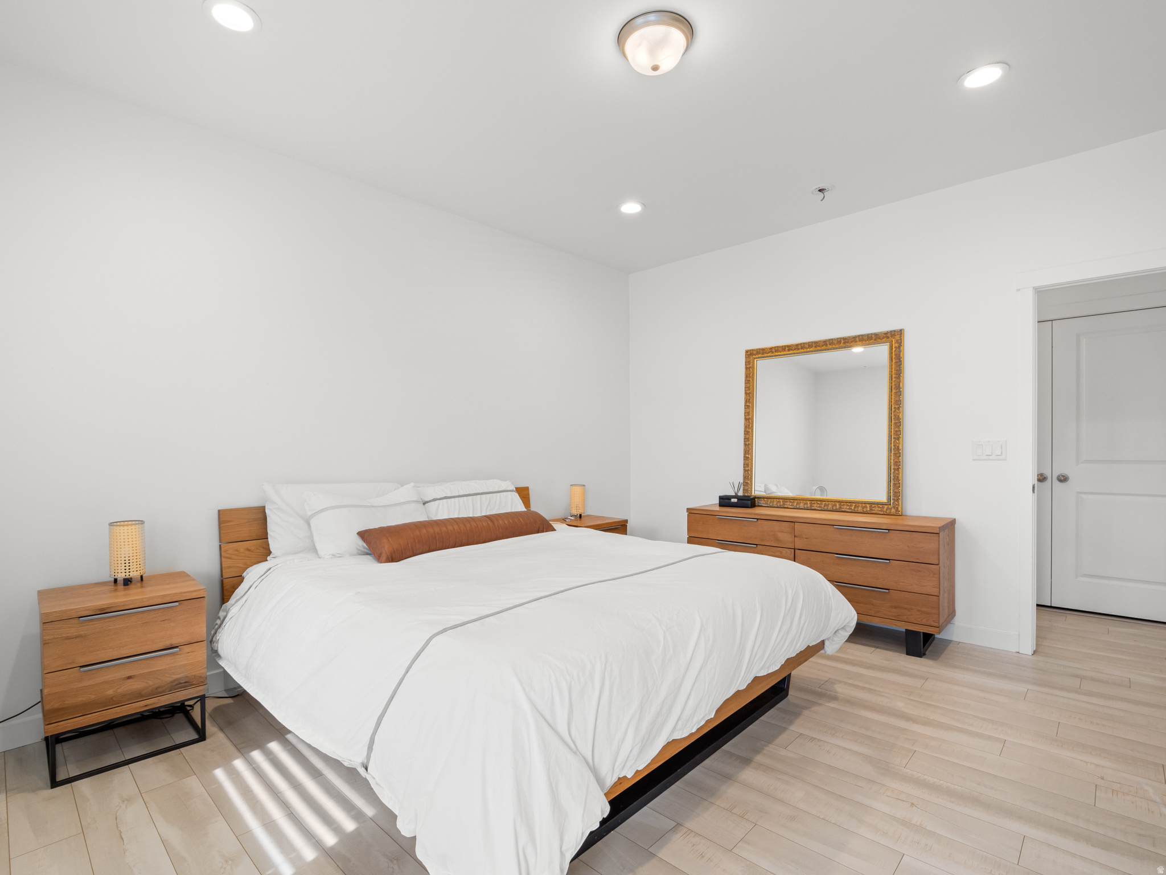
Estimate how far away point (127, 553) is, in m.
2.285
